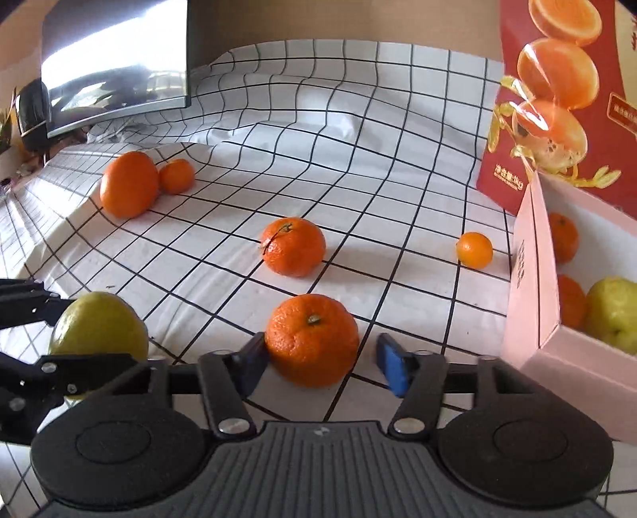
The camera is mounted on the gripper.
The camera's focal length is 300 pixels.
Input: Width across the tangerine, please. No need to be exact.
Output: Around 0.04 m.
Input: Which is the far one, the big orange or the pink box?
Output: The big orange.
Input: Is it the tangerine or the monitor that's closer to the camera?
Output: The tangerine.
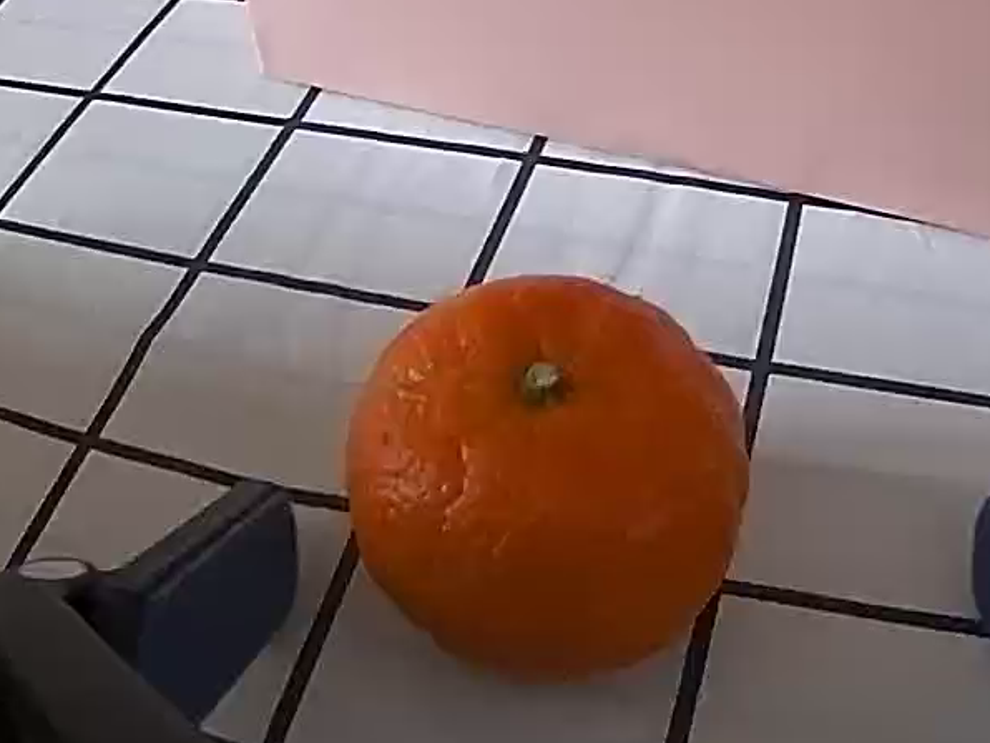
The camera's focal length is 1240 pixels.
Input: Width across the large orange, please. No need to be exact.
Output: Around 0.04 m.
Input: Which is the far one, the pink box or the large orange?
Output: The pink box.
